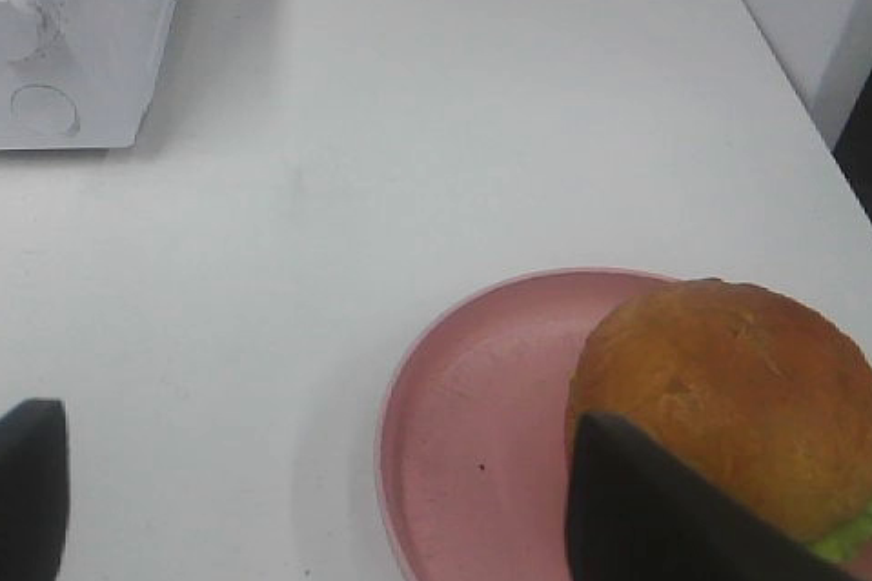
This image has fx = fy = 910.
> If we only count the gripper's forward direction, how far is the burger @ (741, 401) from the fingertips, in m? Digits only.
0.150
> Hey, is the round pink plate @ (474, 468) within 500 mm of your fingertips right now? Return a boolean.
true
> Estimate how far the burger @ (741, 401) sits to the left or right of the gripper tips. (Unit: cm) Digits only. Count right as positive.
+13.5
